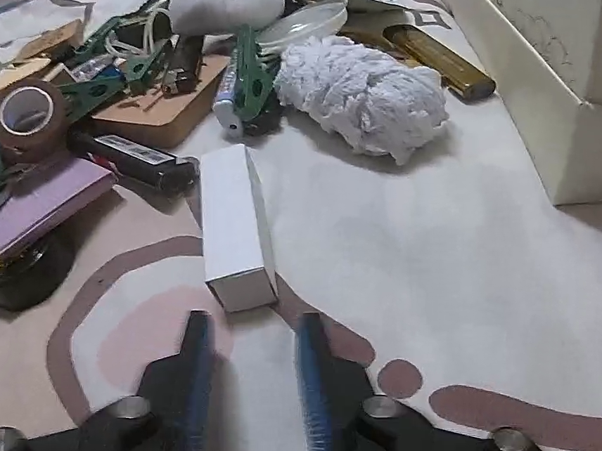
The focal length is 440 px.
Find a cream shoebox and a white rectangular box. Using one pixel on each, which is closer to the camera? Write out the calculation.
Cream shoebox: at (559, 5), depth ≈ 11.4 cm
White rectangular box: at (235, 224), depth ≈ 14.3 cm
Depths: 11.4 < 14.3
Closer to the camera: cream shoebox
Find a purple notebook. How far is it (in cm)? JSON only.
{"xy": [43, 199], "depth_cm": 18.4}
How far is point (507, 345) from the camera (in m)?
0.111
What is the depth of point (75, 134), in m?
0.221
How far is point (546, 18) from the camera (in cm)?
12.8
